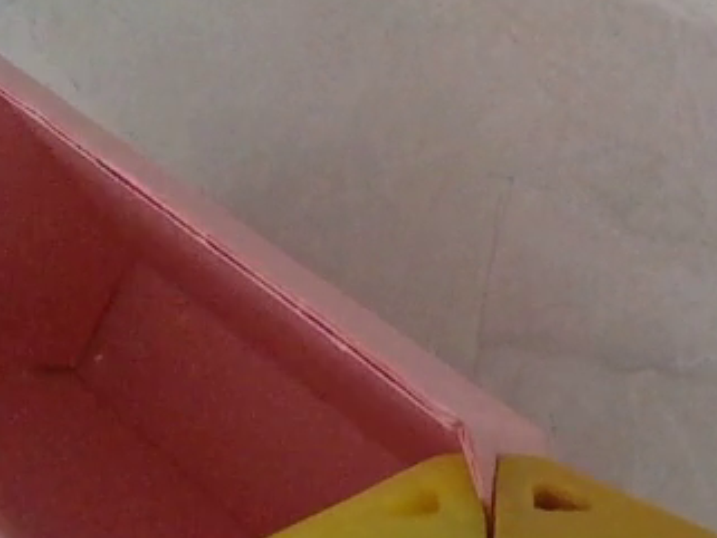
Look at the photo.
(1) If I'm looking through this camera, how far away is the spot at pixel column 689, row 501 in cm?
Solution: about 19.1 centimeters
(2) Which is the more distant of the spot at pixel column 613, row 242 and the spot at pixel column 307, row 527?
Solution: the spot at pixel column 613, row 242
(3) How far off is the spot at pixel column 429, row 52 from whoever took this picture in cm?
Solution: about 23.2 centimeters
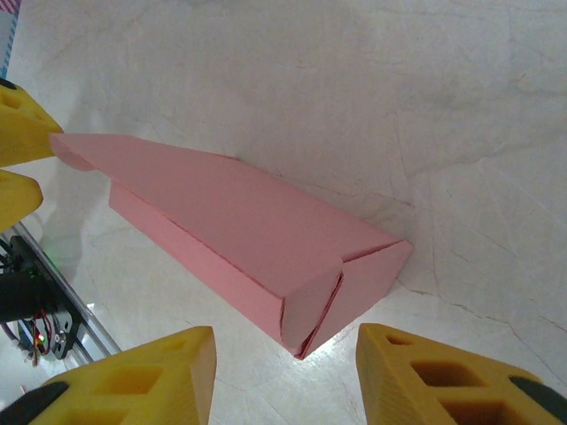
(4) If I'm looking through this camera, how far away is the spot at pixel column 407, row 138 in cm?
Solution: about 21.4 centimeters
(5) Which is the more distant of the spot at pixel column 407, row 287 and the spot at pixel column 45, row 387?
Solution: the spot at pixel column 407, row 287
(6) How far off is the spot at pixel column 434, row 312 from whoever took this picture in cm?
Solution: about 20.6 centimeters
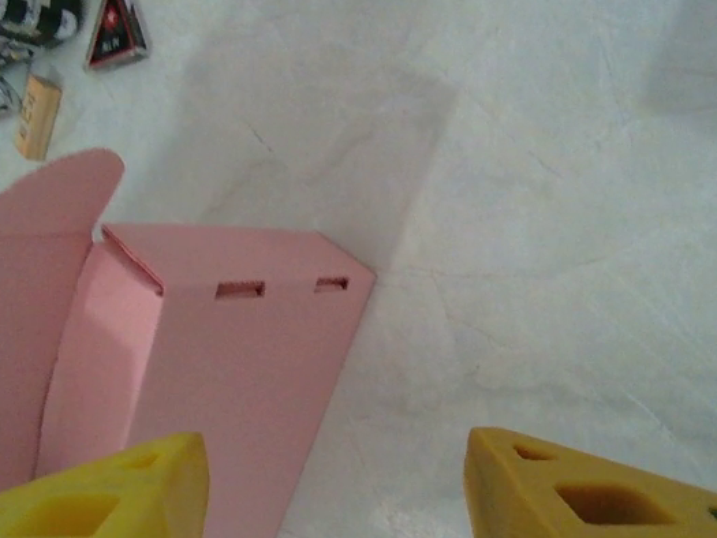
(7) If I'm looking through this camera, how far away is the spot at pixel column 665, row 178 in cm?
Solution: about 16.4 centimeters
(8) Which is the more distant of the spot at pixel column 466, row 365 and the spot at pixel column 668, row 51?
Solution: the spot at pixel column 466, row 365
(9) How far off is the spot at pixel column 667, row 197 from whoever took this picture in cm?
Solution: about 16.3 centimeters
